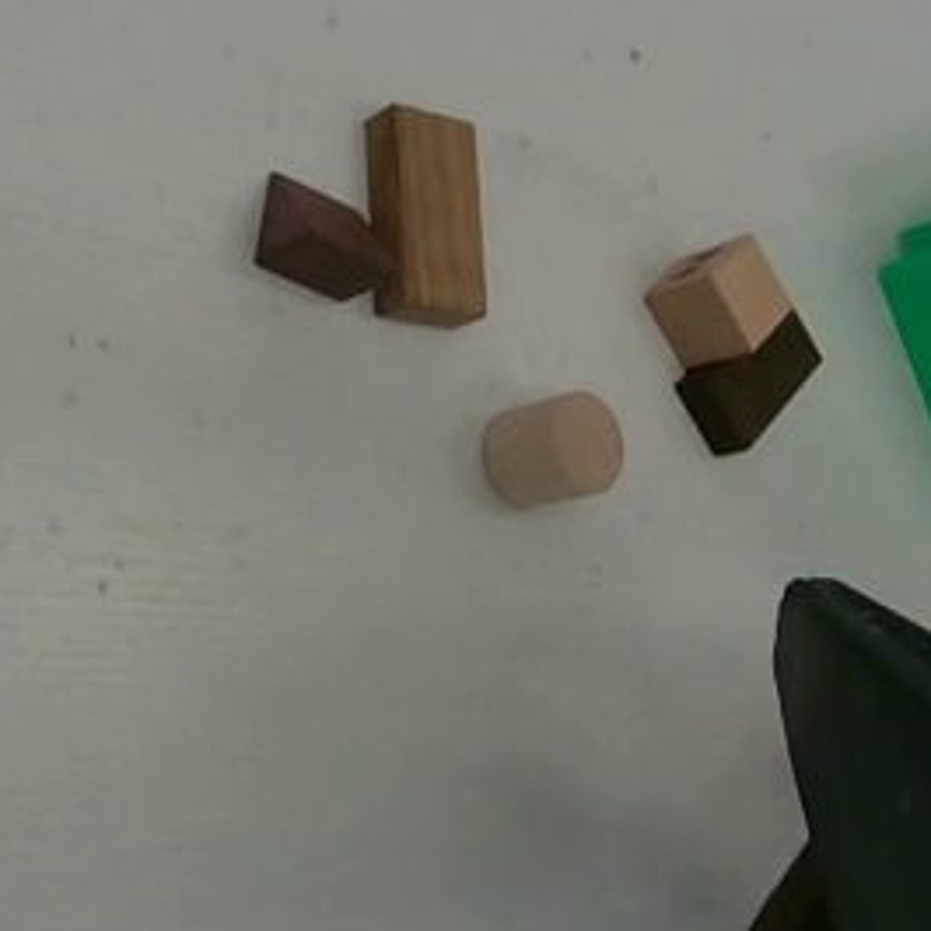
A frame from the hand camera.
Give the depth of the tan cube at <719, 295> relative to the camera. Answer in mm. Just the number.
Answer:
430
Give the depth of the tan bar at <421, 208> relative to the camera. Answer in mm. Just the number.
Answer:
379
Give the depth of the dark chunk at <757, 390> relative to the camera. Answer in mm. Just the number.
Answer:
451
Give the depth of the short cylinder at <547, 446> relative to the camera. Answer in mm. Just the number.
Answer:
378
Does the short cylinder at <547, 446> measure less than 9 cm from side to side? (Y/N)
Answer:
Y
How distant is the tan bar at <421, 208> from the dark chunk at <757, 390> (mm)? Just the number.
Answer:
140
